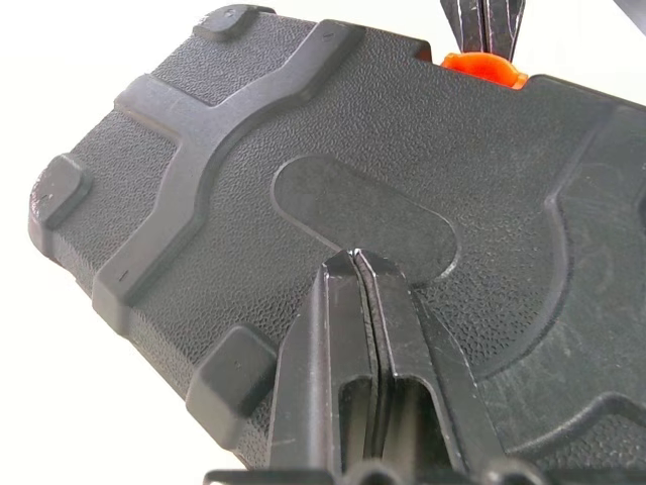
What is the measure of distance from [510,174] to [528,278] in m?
0.03

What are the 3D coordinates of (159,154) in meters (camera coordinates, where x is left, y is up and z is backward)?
(0.061, 0.034, -0.148)

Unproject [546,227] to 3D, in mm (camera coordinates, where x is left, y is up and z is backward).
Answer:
(-60, 4, -107)

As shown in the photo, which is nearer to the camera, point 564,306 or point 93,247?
point 564,306

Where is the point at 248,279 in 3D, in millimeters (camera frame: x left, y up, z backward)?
(22, -10, -116)

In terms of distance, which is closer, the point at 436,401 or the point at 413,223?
the point at 436,401

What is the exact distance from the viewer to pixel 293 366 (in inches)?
2.46

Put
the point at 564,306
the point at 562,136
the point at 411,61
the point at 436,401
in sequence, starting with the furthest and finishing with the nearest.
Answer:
the point at 411,61, the point at 562,136, the point at 564,306, the point at 436,401

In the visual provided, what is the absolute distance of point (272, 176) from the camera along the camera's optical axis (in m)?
0.13

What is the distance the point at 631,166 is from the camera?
111mm

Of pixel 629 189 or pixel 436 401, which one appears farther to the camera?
pixel 629 189

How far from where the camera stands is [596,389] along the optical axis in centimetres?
8.8

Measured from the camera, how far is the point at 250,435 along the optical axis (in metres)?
0.10

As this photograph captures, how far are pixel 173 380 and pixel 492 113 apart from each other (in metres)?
0.13

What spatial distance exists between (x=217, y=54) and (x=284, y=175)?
0.07m

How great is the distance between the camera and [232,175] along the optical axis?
0.437 ft

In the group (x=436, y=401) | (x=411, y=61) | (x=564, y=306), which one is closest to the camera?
(x=436, y=401)

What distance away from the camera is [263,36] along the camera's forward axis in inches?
6.47

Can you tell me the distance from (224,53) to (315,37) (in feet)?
0.13

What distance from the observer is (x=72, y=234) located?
0.14 m

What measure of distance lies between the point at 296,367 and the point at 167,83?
0.15 meters

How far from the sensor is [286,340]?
6.9 cm
